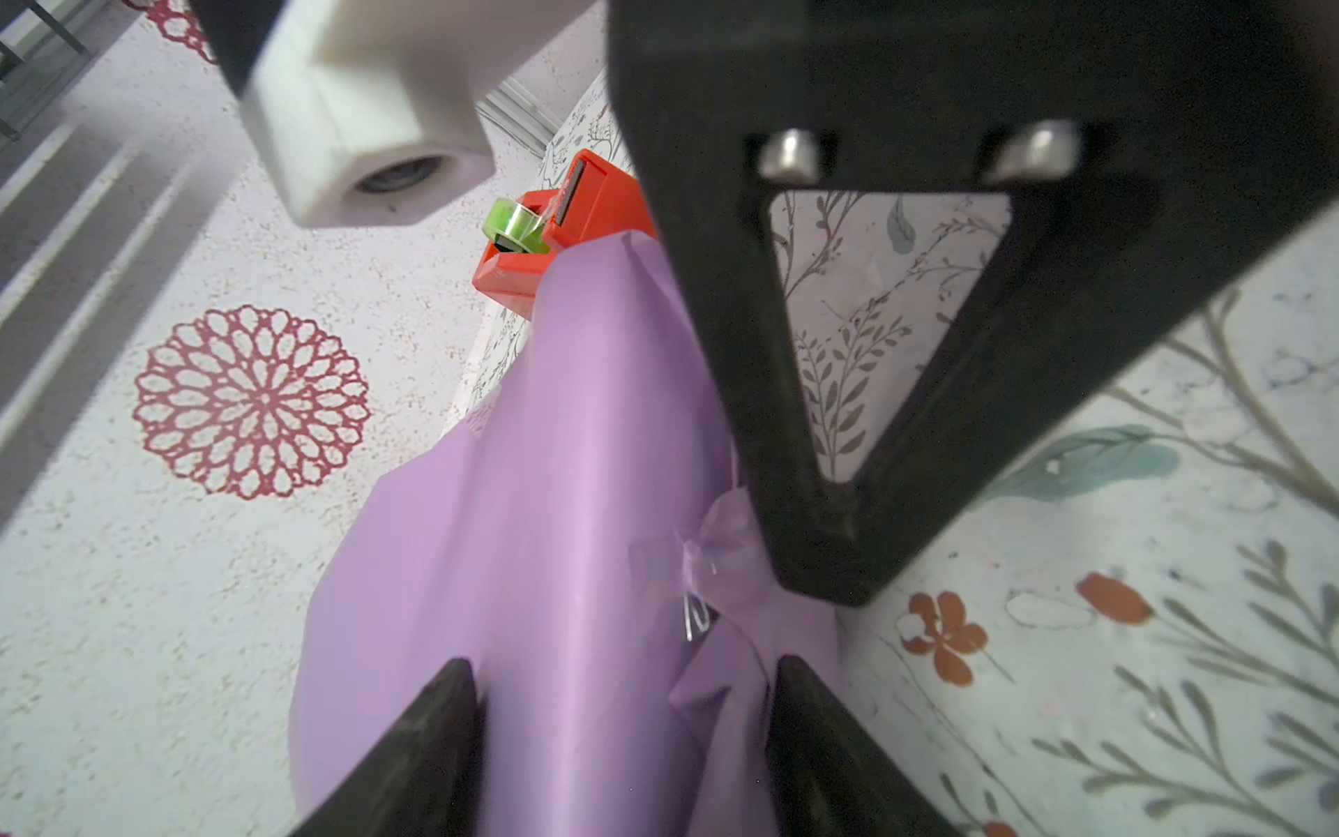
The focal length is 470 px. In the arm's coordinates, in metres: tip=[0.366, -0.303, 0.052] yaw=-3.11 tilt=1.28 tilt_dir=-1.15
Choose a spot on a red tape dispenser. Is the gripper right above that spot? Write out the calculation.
Red tape dispenser: pixel (588, 210)
Going straight down, the gripper lands at: (637, 679)
Error right in the picture ~ -0.024 m
Error up in the picture ~ 0.176 m
Picture right, in the arm's axes = (cos(yaw), sin(yaw)) = (cos(-3.11), sin(-3.11)) = (-1.000, -0.032)
Picture up, in the arm's axes = (-sin(yaw), cos(yaw)) = (0.032, -1.000)
Move = error right * picture right + error up * picture up = -0.024 * (-1.000, -0.032) + 0.176 * (0.032, -1.000) = (0.030, -0.175) m
New position = tip + move = (0.366, -0.303) + (0.030, -0.175) = (0.396, -0.478) m
Distance to move = sqrt(0.030**2 + (-0.175)**2) = 0.178 m
Lined up (within 0.02 m)? 0.178 >= 0.02, so no
